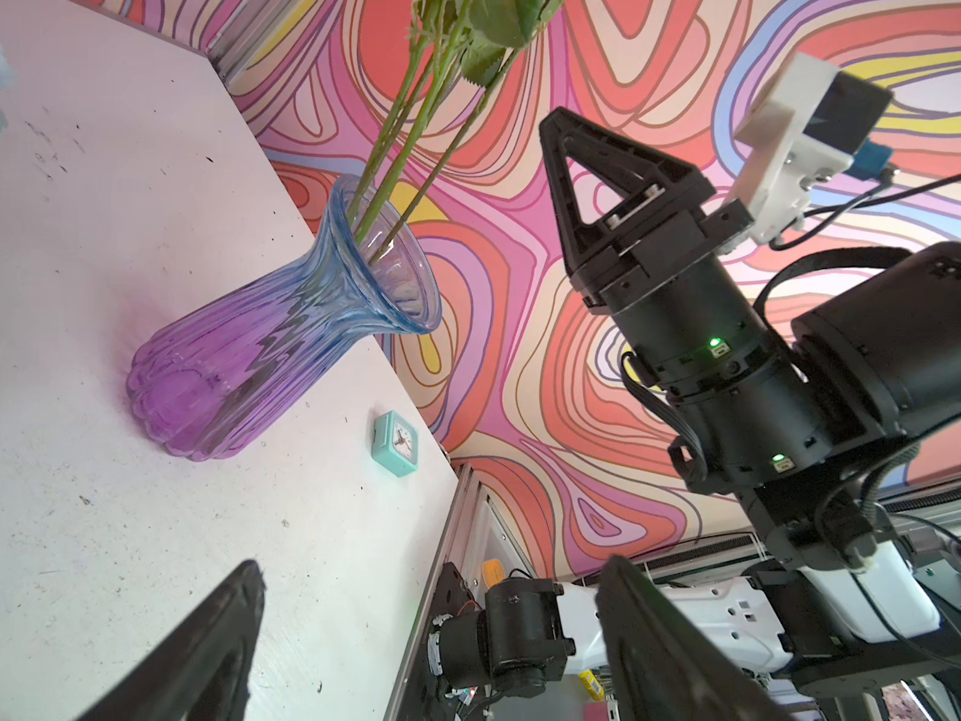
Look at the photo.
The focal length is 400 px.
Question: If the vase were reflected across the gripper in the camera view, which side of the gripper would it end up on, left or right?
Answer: right

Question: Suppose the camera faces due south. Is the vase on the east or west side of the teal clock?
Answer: east

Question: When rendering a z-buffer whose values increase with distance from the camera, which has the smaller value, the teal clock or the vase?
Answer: the vase

